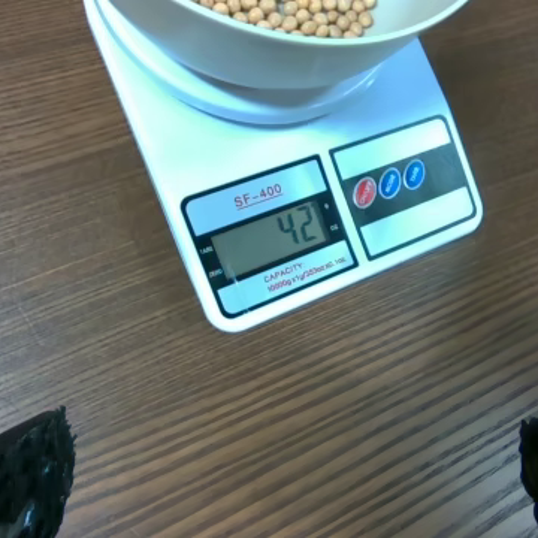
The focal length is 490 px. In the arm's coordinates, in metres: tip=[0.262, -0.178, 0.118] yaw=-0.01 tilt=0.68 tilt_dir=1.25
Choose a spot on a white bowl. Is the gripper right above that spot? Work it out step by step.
White bowl: at (245, 54)
Going straight down, the gripper lands at: (238, 395)
Offset right in the picture: about -0.011 m
Offset up in the picture: about 0.110 m
Picture right, in the arm's axes = (cos(yaw), sin(yaw)) = (cos(-0.01), sin(-0.01)) = (1.000, -0.010)
Picture up, in the arm's axes = (-sin(yaw), cos(yaw)) = (0.010, 1.000)
Move = offset right * picture right + offset up * picture up = -0.011 * (1.000, -0.010) + 0.110 * (0.010, 1.000) = (-0.010, 0.110) m
Target = tip + move = (0.262, -0.178) + (-0.010, 0.110) = (0.252, -0.068) m
Distance to move = sqrt((-0.010)^2 + 0.110^2) = 0.110 m
Lined up (within 0.02 m)? 0.110 >= 0.02, so no
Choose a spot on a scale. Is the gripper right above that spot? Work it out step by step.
Scale: at (313, 180)
Going straight down, the gripper lands at: (238, 395)
Offset right in the picture: about 0.028 m
Offset up in the picture: about 0.097 m
Picture right, in the arm's axes = (cos(yaw), sin(yaw)) = (cos(-0.01), sin(-0.01)) = (1.000, -0.010)
Picture up, in the arm's axes = (-sin(yaw), cos(yaw)) = (0.010, 1.000)
Move = offset right * picture right + offset up * picture up = 0.028 * (1.000, -0.010) + 0.097 * (0.010, 1.000) = (0.029, 0.097) m
Target = tip + move = (0.262, -0.178) + (0.029, 0.097) = (0.291, -0.081) m
Distance to move = sqrt(0.029^2 + 0.097^2) = 0.101 m
Lined up (within 0.02 m)? 0.101 >= 0.02, so no
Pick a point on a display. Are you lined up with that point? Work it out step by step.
Display: at (283, 233)
Going straight down, the gripper lands at: (238, 395)
Offset right in the picture: about 0.015 m
Offset up in the picture: about 0.072 m
Picture right, in the arm's axes = (cos(yaw), sin(yaw)) = (cos(-0.01), sin(-0.01)) = (1.000, -0.010)
Picture up, in the arm's axes = (-sin(yaw), cos(yaw)) = (0.010, 1.000)
Move = offset right * picture right + offset up * picture up = 0.015 * (1.000, -0.010) + 0.072 * (0.010, 1.000) = (0.016, 0.072) m
Target = tip + move = (0.262, -0.178) + (0.016, 0.072) = (0.278, -0.106) m
Distance to move = sqrt(0.016^2 + 0.072^2) = 0.074 m
Lined up (within 0.02 m)? 0.074 >= 0.02, so no
